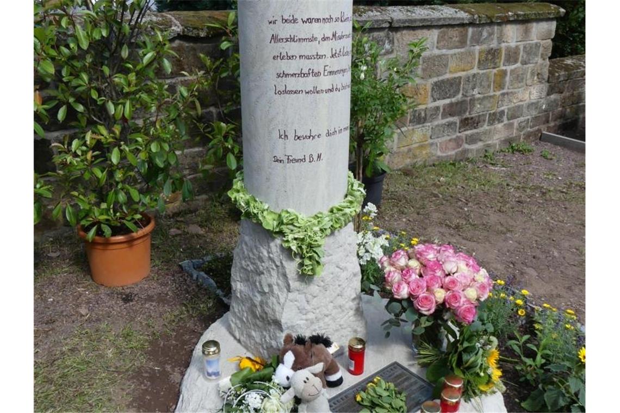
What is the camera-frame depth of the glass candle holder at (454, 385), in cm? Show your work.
Opposite edges: (444, 380), (463, 387)
Real span across the line of sight ≈ 9.0 cm
Span in pixels = √((463 − 444)² + (387 − 380)²) = 20 px
Focal length ≈ 540 px
Distance = focal length × real span / span in pixels = 540 × 9.0 / 20 = 243.0 cm
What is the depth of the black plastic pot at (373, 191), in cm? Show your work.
Opposite edges: (383, 170), (378, 208)
Real span across the line of sight ≈ 33.6 cm
Span in pixels = √((383 − 378)² + (208 − 170)²) = 38 px
Distance = focal length × real span / span in pixels = 540 × 33.6 / 38 = 477.5 cm
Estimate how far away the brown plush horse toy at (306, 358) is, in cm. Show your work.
Opposite edges: (280, 350), (343, 381)
Real span across the line of sight ≈ 31.6 cm
Span in pixels = √((343 − 280)² + (381 − 350)²) = 70 px
Distance = focal length × real span / span in pixels = 540 × 31.6 / 70 = 243.8 cm
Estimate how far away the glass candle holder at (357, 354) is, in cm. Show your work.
Opposite edges: (356, 337), (356, 375)
Real span across the line of sight ≈ 18.5 cm
Span in pixels = 375 − 337 = 38 px
Distance = focal length × real span / span in pixels = 540 × 18.5 / 38 = 262.9 cm
